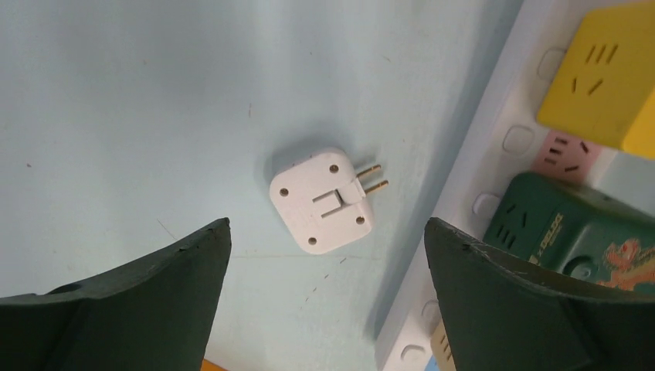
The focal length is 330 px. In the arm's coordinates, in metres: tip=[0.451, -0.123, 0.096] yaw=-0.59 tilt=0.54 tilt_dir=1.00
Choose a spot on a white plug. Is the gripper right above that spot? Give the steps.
White plug: pixel (319, 193)
Spot straight below the gripper: (328, 181)
Offset right in the image ≈ -0.005 m
Offset up in the image ≈ -0.008 m
Image right, in the arm's axes = (cos(yaw), sin(yaw)) = (cos(-0.59), sin(-0.59)) = (0.831, -0.556)
Image up, in the arm's axes = (-sin(yaw), cos(yaw)) = (0.556, 0.831)
Move = offset right * image right + offset up * image up = -0.005 * (0.831, -0.556) + (-0.008) * (0.556, 0.831) = (-0.009, -0.004) m
Target = tip + move = (0.451, -0.123) + (-0.009, -0.004) = (0.442, -0.127) m
Distance to move = sqrt((-0.009)^2 + (-0.004)^2) = 0.010 m
Lined up (within 0.02 m)? 0.010 < 0.02, so yes
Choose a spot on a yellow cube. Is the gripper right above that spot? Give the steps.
Yellow cube: pixel (599, 102)
Spot straight below the gripper: (328, 181)
Offset right in the image ≈ 0.117 m
Offset up in the image ≈ 0.055 m
Image right, in the arm's axes = (cos(yaw), sin(yaw)) = (cos(-0.59), sin(-0.59)) = (0.831, -0.556)
Image up, in the arm's axes = (-sin(yaw), cos(yaw)) = (0.556, 0.831)
Move = offset right * image right + offset up * image up = 0.117 * (0.831, -0.556) + 0.055 * (0.556, 0.831) = (0.128, -0.019) m
Target = tip + move = (0.451, -0.123) + (0.128, -0.019) = (0.579, -0.142) m
Distance to move = sqrt(0.128^2 + (-0.019)^2) = 0.129 m
Lined up (within 0.02 m)? 0.129 >= 0.02, so no
